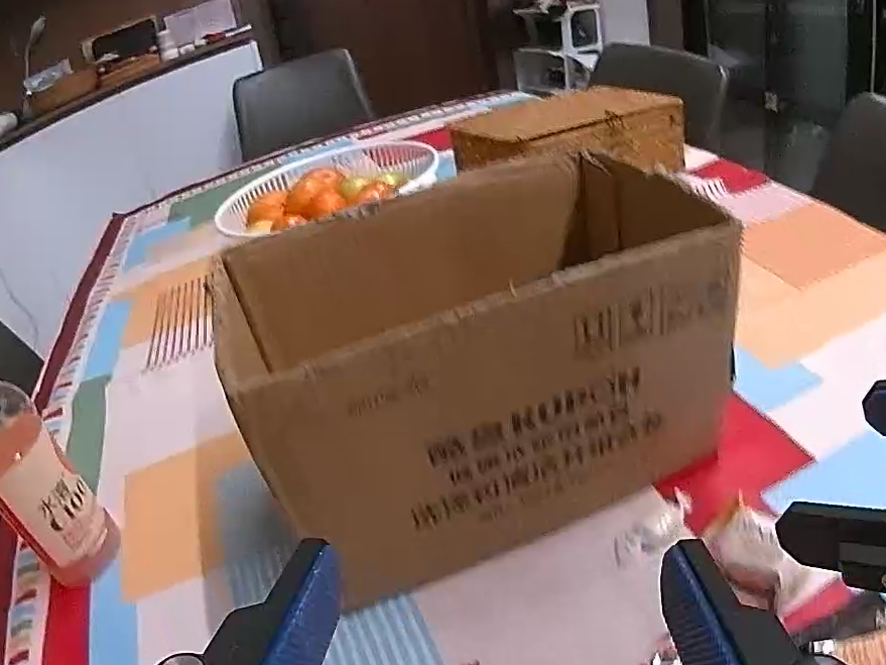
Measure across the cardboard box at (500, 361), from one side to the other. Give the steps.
Physical size ≈ 20.2 cm
Edge pixels: (438, 185), (559, 525)
Apparent size = √((559 - 438)² + (525 - 185)²) = 361 px
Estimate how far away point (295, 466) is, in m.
0.233
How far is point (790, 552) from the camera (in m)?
0.144
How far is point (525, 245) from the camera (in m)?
0.384
